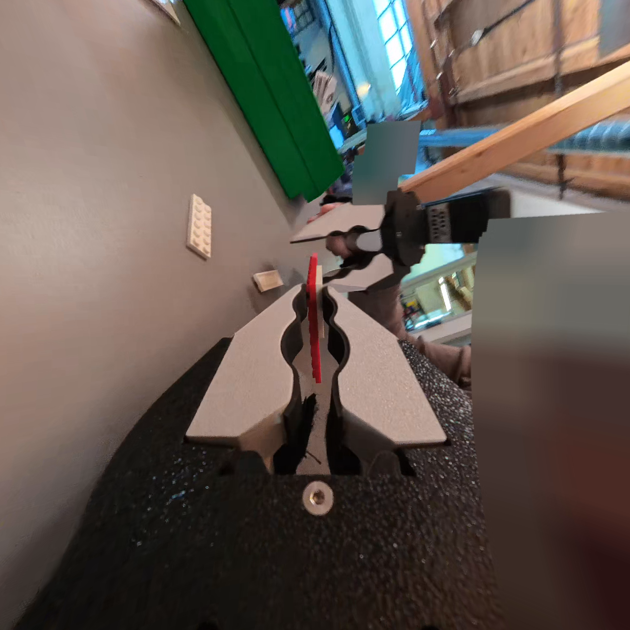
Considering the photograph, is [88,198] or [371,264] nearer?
[88,198]

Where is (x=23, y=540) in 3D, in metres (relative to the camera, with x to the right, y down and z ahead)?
(-0.069, 0.054, 0.063)

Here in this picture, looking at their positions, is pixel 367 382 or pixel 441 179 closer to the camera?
pixel 367 382

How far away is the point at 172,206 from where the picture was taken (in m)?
0.161

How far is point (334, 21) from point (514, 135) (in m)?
5.598

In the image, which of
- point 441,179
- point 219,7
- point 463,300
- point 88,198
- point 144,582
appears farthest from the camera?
point 463,300

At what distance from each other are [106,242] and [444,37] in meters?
6.937

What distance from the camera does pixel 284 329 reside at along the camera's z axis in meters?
0.100

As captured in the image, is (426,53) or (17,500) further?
(426,53)

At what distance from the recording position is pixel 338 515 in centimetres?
4.7

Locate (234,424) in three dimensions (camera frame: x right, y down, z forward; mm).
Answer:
(-20, 28, 67)

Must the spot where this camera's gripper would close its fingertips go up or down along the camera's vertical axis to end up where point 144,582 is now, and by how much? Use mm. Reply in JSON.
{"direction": "down", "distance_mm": 56}

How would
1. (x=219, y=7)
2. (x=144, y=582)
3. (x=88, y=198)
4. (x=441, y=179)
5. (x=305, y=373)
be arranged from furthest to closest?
(x=441, y=179), (x=219, y=7), (x=305, y=373), (x=88, y=198), (x=144, y=582)

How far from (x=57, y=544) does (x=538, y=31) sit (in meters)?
5.196

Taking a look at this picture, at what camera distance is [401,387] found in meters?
0.077

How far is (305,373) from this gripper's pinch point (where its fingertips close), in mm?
117

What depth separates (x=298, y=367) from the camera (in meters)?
0.238

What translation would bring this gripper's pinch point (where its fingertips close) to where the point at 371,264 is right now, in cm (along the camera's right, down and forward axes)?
(5.4, -3.4, 10.3)

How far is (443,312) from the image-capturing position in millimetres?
4672

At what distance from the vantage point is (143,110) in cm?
17.1

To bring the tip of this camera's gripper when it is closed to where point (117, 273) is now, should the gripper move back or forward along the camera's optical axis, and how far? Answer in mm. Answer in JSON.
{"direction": "back", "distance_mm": 41}

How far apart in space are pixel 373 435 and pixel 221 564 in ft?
0.128

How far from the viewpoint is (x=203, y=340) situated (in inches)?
5.61

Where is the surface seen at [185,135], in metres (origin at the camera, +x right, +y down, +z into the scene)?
(-0.102, -0.141, 0.208)

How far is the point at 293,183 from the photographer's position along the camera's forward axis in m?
0.428

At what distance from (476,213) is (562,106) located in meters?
2.042

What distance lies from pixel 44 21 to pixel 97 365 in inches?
6.66
